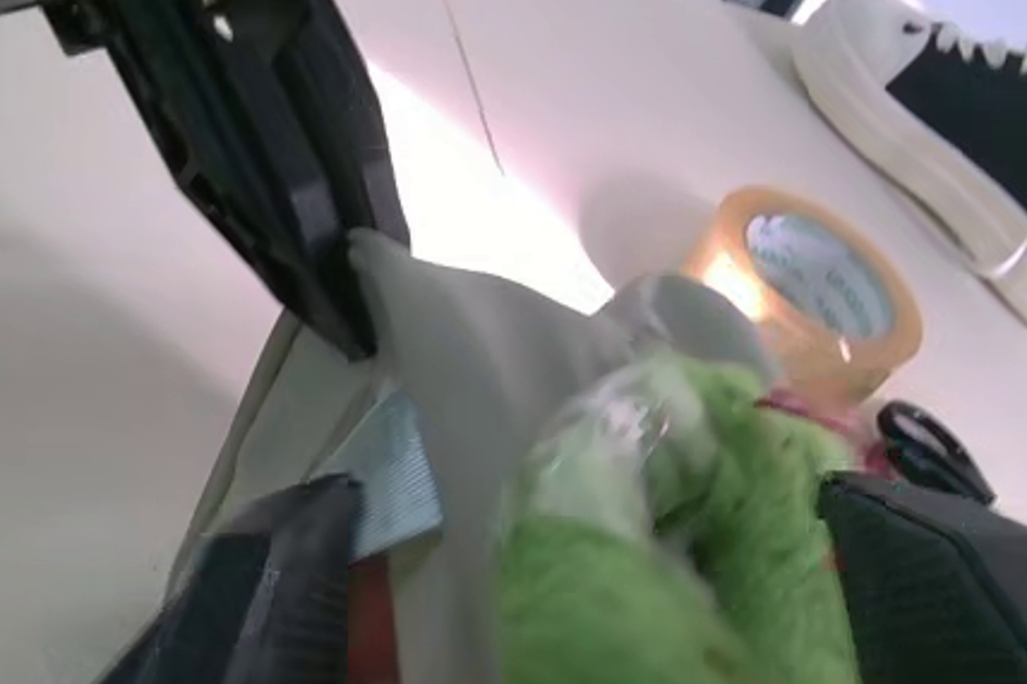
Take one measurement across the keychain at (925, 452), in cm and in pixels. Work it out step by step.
Actual span ≈ 6.3 cm
Edge pixels: (876, 419), (994, 498)
Span in pixels = √((994 − 876)² + (498 − 419)²) = 142 px
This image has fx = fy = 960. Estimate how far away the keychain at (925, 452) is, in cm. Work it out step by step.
Depth = focal length × actual span ÷ span in pixels = 960 × 6.3 ÷ 142 = 42.6 cm
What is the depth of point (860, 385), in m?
0.406
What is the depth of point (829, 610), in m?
0.104
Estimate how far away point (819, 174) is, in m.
0.578
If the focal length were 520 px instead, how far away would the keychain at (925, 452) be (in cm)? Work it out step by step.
Depth = focal length × actual span ÷ span in pixels = 520 × 6.3 ÷ 142 = 23.1 cm
